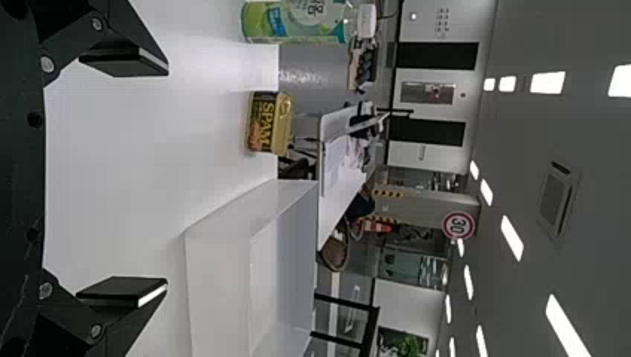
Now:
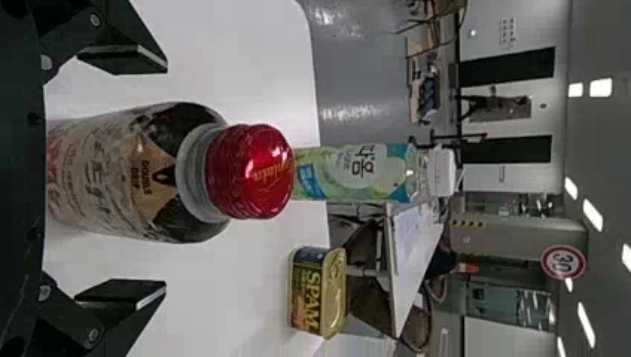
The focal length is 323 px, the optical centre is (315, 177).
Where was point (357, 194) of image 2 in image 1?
[309, 29]
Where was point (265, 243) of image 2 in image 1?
[236, 69]
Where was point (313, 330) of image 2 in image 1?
[265, 147]
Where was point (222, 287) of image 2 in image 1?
[207, 79]
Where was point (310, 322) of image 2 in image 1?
[263, 140]
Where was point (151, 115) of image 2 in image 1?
out of view
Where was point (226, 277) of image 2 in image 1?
[211, 74]
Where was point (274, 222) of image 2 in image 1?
[243, 58]
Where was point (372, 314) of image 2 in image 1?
hidden
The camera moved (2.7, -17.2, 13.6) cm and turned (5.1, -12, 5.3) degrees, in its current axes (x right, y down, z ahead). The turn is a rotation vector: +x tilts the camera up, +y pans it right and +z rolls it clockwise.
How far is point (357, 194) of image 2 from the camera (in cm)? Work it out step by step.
Match in image 1: (309, 29)
Lens distortion: small
Without the rotation = (309, 29) rotated by (-5.1, 12, -5.3) degrees = (364, 59)
Shift in y = 59 − 194 = -135 px
Pixels from centre = 59 − 177 = -118 px
Depth = (focal length × move down − pixels from centre × move ahead) ÷ shift = (323 × (-17.2) − (-118) × 13.6) ÷ (-135) = (-5555.6 − (-1604.8)) ÷ (-135) = -3950.8 ÷ (-135) = 29.3 cm
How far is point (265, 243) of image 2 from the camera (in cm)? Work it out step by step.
Match in image 1: (236, 69)
Lens distortion: small
Without the rotation = (236, 69) rotated by (-5.1, 12, -5.3) degrees = (298, 107)
Shift in y = 107 − 243 = -136 px
Pixels from centre = 107 − 177 = -70 px
Depth = (focal length × move down − pixels from centre × move ahead) ÷ shift = (323 × (-17.2) − (-70) × 13.6) ÷ (-136) = (-5555.6 − (-952)) ÷ (-136) = -4603.6 ÷ (-136) = 33.9 cm
